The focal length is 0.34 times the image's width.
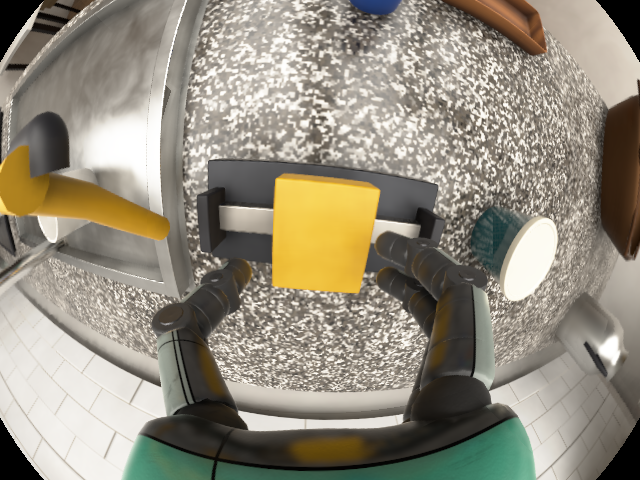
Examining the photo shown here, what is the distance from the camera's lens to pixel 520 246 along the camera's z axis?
6.16 inches

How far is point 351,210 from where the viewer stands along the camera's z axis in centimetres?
14.5

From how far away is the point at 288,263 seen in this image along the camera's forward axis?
0.523 ft

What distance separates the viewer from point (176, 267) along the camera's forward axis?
9.08 inches

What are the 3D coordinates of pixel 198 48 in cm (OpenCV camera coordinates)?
(-13.5, -21.2, 15.1)

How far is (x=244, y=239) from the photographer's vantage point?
20.6cm

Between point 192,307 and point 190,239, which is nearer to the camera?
point 192,307

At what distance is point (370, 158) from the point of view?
0.208 meters

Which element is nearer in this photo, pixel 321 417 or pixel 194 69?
pixel 194 69

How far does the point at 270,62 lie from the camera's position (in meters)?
0.167

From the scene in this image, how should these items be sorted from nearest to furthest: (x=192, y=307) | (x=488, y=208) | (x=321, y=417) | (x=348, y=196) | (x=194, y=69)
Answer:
(x=192, y=307)
(x=348, y=196)
(x=194, y=69)
(x=488, y=208)
(x=321, y=417)

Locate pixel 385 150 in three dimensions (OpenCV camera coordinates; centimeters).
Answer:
(6.6, -9.1, 20.5)

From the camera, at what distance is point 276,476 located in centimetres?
1.6

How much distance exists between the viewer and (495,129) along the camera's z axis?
18.8 centimetres

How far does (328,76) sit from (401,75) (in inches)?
3.00

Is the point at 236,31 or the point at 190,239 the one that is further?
the point at 190,239

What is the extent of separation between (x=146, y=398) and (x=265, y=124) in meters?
0.646

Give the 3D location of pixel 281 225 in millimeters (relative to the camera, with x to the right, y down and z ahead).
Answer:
(-26, -10, 148)

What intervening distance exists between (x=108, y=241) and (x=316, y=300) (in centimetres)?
34.4

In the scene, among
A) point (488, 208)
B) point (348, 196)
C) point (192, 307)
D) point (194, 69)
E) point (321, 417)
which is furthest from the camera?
point (321, 417)

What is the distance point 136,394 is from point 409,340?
65.1cm

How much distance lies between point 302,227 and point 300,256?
22 mm

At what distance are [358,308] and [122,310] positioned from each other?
441 mm
